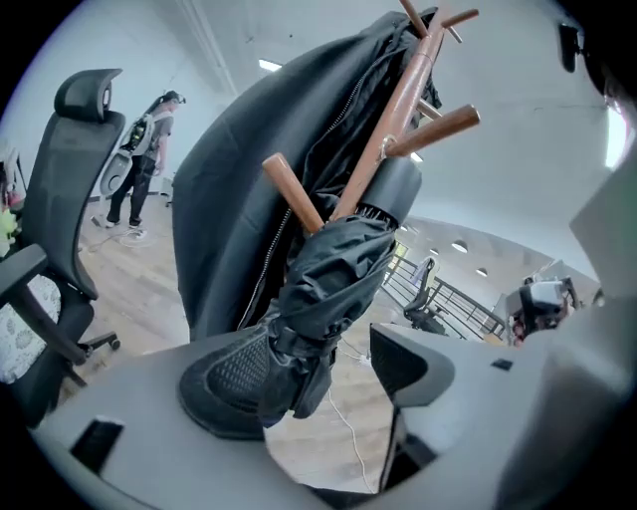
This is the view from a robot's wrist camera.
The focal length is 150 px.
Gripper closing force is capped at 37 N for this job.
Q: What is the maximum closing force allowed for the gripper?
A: 37 N
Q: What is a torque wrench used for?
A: It is used to tighten a bolt or nut to a specific torque.
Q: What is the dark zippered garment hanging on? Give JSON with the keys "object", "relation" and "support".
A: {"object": "dark zippered garment", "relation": "on", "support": "wooden coat rack"}
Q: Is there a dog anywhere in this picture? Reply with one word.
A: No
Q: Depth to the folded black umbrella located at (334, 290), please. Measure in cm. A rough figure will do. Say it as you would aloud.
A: Twelve centimetres
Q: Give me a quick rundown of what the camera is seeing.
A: The view is of a bright indoor space with a pale wood-look floor and white walls. A wooden coat rack with black items on it stands up close, with a black office chair to the left. A person in dark trousers is standing further back, and a railing and another chair can be seen on the right.
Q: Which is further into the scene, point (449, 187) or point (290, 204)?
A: Point (449, 187)
